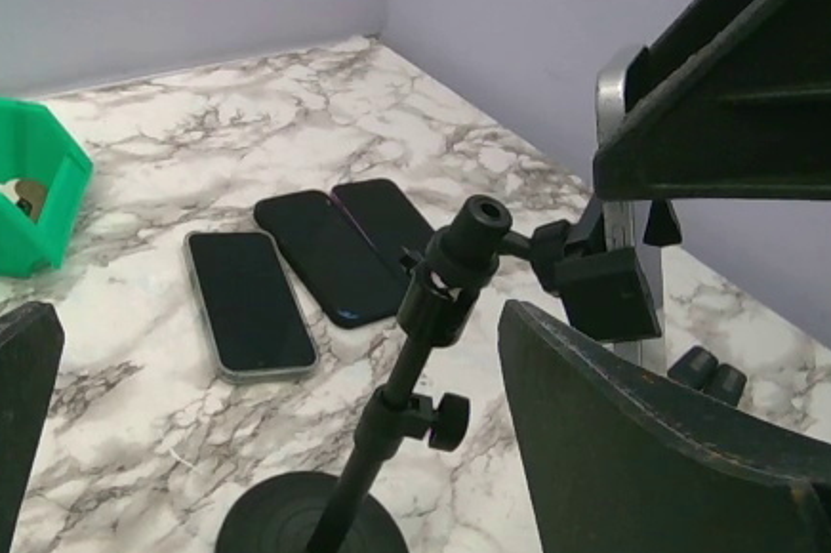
> If the goal is to move the gripper toward the phone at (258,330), is the correct sideways direction left or right?
Left.
> Does moving the gripper forward 9 centimetres result in the fingertips passing the phone? (Y/N)
N.
